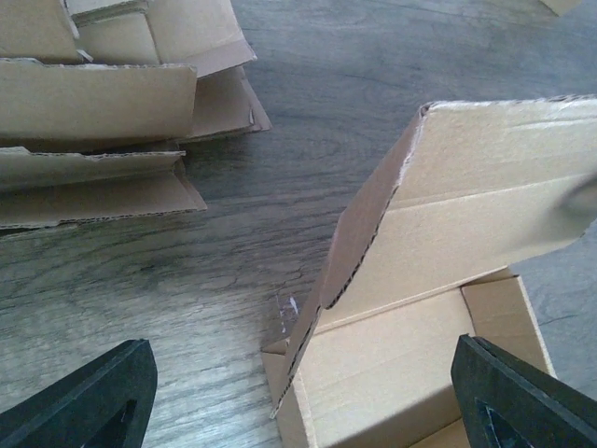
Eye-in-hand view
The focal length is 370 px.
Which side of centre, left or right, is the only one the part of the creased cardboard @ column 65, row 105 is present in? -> Left
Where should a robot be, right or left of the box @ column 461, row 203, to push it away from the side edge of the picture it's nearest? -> Right
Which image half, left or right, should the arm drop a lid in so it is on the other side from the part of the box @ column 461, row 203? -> Left
